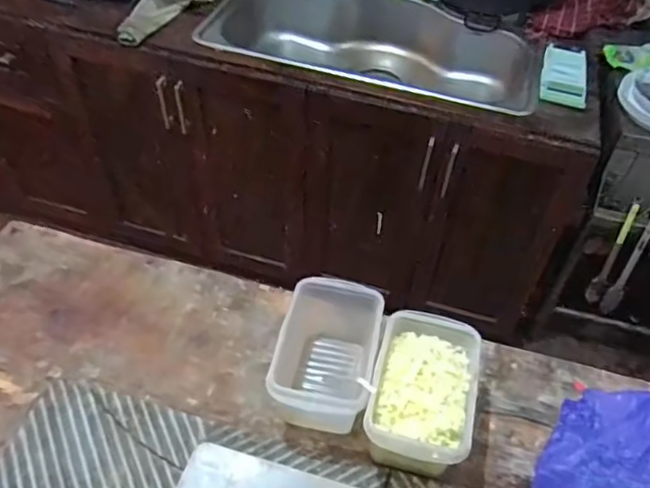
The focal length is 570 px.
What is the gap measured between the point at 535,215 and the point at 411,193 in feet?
0.982

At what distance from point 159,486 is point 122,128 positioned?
1.185 m

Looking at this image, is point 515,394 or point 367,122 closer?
point 515,394

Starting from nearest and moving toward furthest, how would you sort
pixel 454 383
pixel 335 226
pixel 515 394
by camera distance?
pixel 454 383 < pixel 515 394 < pixel 335 226

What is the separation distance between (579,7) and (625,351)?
3.393ft

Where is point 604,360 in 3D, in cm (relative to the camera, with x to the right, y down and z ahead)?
(89.5, 37.3, 178.5)

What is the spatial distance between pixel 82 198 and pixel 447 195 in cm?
139.4

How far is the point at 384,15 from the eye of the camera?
1658 mm

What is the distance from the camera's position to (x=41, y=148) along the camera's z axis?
2052mm

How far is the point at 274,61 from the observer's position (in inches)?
55.71

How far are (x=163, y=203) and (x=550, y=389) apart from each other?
4.325 feet

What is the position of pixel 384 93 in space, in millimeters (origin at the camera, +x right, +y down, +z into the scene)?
(143, -360, 1369)

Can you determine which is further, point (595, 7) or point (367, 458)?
point (595, 7)

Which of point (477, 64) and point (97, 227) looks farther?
point (97, 227)

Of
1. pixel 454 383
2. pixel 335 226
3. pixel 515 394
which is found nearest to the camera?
pixel 454 383

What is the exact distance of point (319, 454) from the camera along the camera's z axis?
629mm

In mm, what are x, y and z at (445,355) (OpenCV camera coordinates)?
(133, 122, 624)

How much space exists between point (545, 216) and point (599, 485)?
90.5 cm

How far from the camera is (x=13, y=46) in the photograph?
169.4 cm

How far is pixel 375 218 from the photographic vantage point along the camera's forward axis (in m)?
1.516

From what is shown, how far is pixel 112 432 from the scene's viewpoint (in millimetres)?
635

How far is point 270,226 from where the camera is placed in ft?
5.470

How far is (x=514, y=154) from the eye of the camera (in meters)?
1.275
